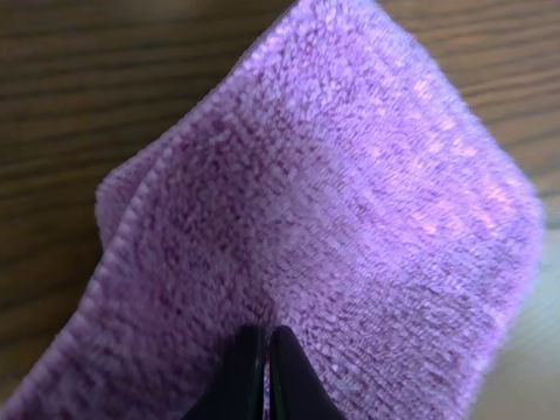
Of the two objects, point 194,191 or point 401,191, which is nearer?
point 194,191

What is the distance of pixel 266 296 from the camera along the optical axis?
10.8cm

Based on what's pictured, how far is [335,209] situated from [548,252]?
0.136 meters

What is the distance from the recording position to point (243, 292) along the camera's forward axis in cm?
10.4

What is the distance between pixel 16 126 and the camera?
0.329ft

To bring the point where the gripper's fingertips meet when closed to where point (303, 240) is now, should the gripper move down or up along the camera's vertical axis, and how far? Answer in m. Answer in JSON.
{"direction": "up", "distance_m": 0.025}

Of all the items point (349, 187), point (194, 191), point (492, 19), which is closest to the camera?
point (194, 191)

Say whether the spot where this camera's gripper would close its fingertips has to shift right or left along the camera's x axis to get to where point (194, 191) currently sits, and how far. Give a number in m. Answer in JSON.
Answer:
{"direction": "left", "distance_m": 0.018}

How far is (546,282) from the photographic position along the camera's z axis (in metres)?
0.188

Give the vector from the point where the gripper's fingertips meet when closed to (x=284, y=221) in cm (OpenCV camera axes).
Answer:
(0.6, -3.1, 1.7)

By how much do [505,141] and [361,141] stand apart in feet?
0.308

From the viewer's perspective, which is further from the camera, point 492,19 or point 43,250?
point 492,19

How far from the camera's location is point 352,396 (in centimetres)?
11.7

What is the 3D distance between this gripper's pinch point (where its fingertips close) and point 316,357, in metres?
0.026

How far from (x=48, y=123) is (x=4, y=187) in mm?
21

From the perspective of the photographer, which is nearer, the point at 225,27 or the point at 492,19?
the point at 225,27

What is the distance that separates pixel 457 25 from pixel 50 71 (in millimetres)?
160

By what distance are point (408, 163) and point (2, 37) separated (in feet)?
0.417

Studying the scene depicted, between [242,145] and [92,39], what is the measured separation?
0.179 ft

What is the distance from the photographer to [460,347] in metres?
0.125

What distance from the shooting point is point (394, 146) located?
12.9 centimetres

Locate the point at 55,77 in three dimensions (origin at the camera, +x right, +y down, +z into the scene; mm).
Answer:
(-64, -38, 104)

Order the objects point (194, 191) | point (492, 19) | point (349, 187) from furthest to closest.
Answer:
point (492, 19)
point (349, 187)
point (194, 191)

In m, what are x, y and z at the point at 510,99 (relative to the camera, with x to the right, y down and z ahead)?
(0.107, -0.051, 0.179)

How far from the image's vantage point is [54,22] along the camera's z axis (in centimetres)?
10.4

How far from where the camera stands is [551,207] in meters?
0.189

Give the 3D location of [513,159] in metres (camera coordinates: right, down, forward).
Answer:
(0.108, -0.024, 0.179)
